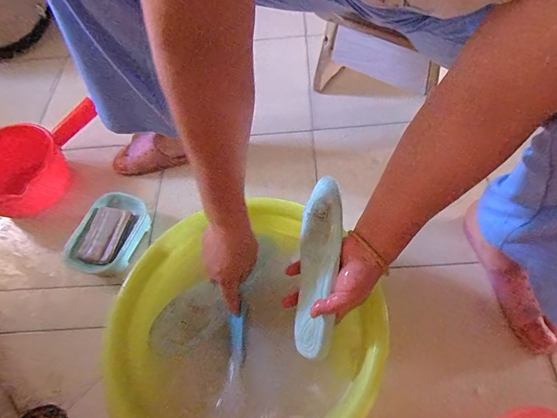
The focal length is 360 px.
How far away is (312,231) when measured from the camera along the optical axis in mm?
440

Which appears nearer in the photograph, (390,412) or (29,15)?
(390,412)

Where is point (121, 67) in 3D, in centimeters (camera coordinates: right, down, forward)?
(-22.0, -20.0, 51.8)

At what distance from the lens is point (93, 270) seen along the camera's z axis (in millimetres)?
575

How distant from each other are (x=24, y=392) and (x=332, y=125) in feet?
2.232

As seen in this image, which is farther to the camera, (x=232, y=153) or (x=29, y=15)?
(x=29, y=15)

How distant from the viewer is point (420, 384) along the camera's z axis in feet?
1.571

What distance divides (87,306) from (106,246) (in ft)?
0.325

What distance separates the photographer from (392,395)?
47.9 cm

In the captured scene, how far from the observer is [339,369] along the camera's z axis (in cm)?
44.4

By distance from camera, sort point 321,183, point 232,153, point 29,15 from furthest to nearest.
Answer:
point 29,15, point 321,183, point 232,153

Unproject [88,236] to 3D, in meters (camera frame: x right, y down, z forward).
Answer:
(-0.313, 0.045, 0.613)

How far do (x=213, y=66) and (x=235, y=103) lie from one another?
43mm

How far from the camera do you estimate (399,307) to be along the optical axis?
1.732 ft

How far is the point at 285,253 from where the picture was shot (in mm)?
532

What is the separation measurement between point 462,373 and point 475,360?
0.027 metres

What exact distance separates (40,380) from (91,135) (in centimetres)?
43.7

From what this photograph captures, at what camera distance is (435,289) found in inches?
20.76

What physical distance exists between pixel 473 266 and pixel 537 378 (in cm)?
16.4

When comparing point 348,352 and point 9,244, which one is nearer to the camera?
point 348,352

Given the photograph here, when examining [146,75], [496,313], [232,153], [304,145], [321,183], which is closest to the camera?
[232,153]

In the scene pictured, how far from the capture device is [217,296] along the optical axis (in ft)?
1.712

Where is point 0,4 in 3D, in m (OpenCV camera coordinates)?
(-0.636, -0.472, 0.863)
